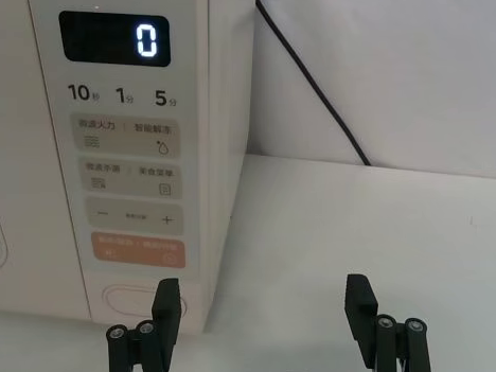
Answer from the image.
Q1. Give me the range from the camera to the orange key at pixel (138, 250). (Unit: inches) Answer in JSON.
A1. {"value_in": 10.1}

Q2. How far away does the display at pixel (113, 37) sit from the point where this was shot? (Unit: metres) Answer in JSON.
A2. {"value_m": 0.194}

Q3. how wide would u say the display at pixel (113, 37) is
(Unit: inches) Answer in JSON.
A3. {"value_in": 0.9}

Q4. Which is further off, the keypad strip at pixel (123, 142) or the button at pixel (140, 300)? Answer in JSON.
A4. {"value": "button"}

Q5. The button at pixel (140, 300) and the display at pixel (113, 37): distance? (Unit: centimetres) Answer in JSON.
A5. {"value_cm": 17.5}

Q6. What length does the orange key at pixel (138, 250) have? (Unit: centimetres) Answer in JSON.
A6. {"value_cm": 5.8}

